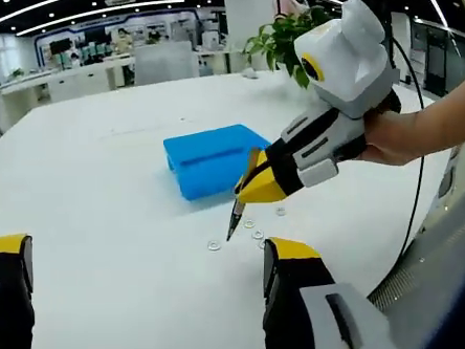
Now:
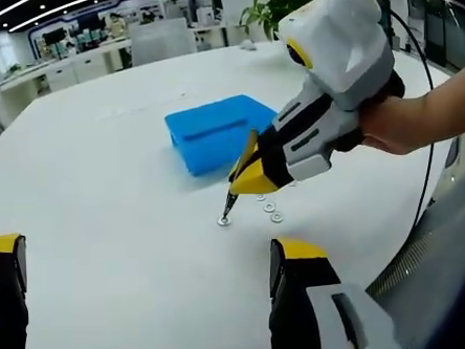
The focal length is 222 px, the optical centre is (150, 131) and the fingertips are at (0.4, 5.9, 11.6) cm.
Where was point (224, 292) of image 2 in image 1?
[214, 313]
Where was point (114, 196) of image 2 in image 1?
[109, 214]
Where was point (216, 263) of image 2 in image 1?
[209, 286]
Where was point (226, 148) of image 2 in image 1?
[222, 174]
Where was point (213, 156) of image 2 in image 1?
[208, 182]
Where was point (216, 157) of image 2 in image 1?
[211, 183]
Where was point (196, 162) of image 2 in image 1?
[191, 187]
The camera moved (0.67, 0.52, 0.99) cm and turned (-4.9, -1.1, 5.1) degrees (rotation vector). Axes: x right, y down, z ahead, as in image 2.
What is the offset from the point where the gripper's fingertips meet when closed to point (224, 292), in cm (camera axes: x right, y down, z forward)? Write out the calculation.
Match in image 1: (214, 313)
Lens distortion: too large to triangulate
Estimated depth ≈ 16.2 cm
Right of the camera ≈ 7.1 cm
Down from the camera ≈ 15.4 cm
Offset = (right, down, depth) − fingertips = (7.1, 15.4, 16.2) − (0.4, 5.9, 11.6) = (6.7, 9.5, 4.6) cm
Would closing now pinch that exact spot? no
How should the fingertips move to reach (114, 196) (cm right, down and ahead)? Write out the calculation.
Match in image 1: (109, 214)
Lens distortion: small
Without the rotation = (109, 214) rotated by (4.9, 1.1, -5.1) degrees = (121, 196)
Disparity in x = 121 − 114 = 7 px, too small to triangulate
Estimated depth ≈ 32.4 cm
Right of the camera ≈ -5.4 cm
Down from the camera ≈ 9.8 cm
Offset = (right, down, depth) − fingertips = (-5.4, 9.8, 32.4) − (0.4, 5.9, 11.6) = (-5.8, 3.9, 20.8) cm
Would closing now pinch that exact spot? no
